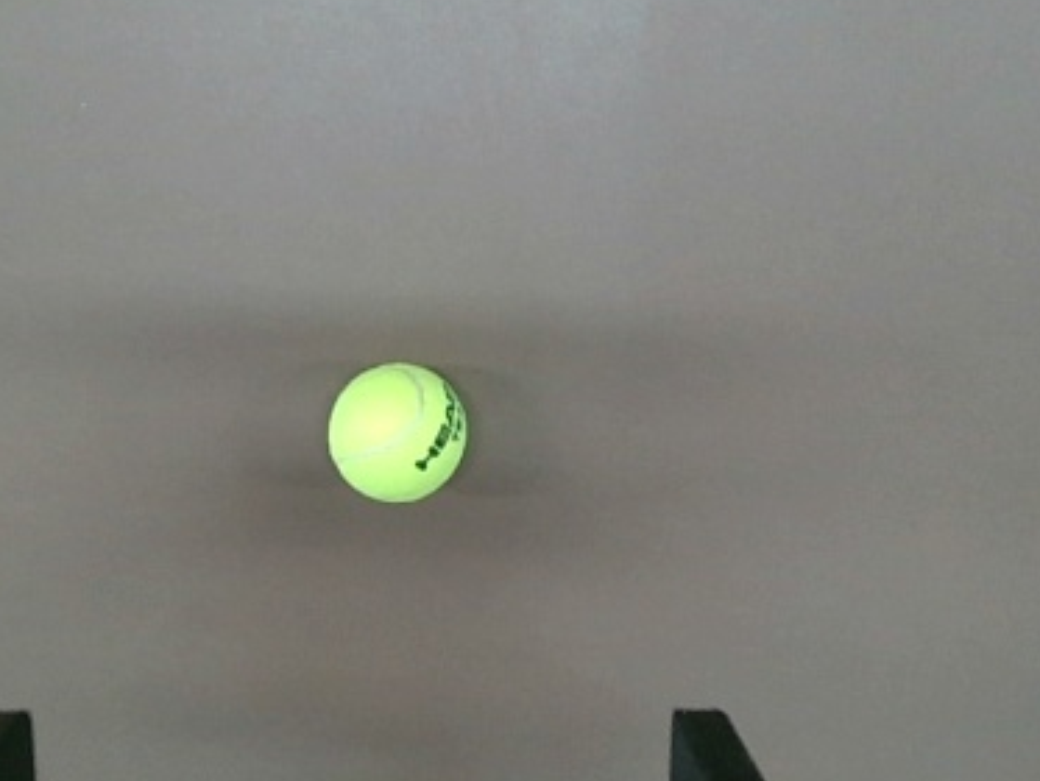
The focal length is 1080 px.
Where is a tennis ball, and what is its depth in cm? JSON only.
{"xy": [400, 411], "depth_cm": 48.6}
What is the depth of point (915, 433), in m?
0.549
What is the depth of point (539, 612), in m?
0.572
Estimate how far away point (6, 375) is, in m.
0.552
